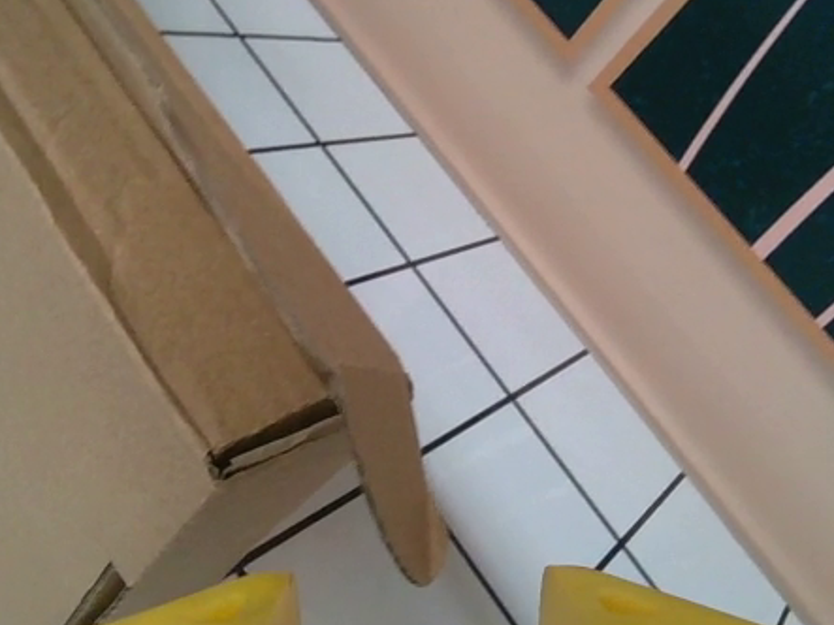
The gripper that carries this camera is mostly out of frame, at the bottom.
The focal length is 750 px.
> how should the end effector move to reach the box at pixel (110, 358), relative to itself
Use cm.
left 5.5 cm, up 0.8 cm, forward 5.0 cm
